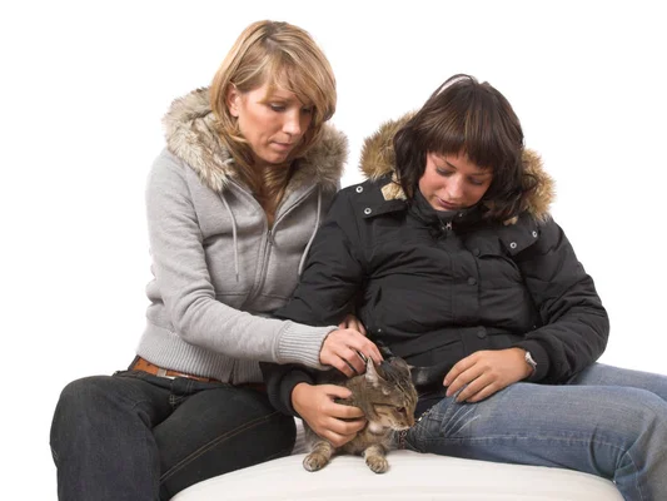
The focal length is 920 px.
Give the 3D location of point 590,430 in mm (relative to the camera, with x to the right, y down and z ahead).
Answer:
(478, 335, 1721)

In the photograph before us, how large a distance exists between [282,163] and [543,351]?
736mm

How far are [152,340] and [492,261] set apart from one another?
2.64 ft

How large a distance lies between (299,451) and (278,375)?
0.24m

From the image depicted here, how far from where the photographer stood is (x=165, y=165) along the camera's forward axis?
2064 mm

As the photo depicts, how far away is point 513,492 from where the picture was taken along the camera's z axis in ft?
5.59

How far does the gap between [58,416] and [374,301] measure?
709mm

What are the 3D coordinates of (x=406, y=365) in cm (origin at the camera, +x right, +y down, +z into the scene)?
(14, 22, 180)

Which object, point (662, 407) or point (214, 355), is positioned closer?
point (662, 407)

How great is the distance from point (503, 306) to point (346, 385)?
42 centimetres

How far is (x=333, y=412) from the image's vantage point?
1767mm

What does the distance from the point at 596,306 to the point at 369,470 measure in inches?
25.7

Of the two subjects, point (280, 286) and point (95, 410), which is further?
point (280, 286)

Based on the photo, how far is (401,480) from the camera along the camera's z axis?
1727 mm

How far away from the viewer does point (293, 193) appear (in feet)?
6.99

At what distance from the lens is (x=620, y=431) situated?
1.69 m

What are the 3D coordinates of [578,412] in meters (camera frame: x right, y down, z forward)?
(0.46, 0.30, 1.73)

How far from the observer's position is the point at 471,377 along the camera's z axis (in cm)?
180

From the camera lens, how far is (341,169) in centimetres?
221

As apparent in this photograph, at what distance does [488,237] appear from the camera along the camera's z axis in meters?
2.04
